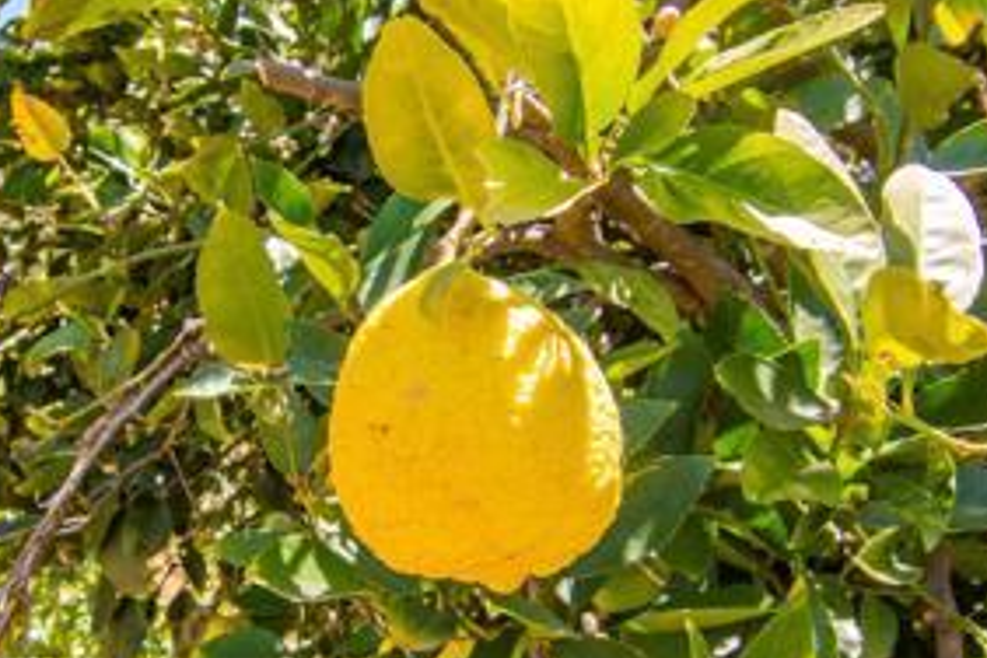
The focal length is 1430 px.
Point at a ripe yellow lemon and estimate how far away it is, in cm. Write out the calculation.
Location: (474, 435)
Endpoints: (407, 285), (537, 572)
Apparent size = √((537 − 407)² + (572 − 285)²) = 315 px
Actual size ≈ 9.5 cm
Distance = focal length × actual size ÷ apparent size = 1430 × 9.5 ÷ 315 = 43.1 cm
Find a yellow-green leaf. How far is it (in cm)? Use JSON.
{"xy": [575, 29], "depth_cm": 39.7}
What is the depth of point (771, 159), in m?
0.424
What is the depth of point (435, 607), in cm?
60.7
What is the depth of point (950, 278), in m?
0.449
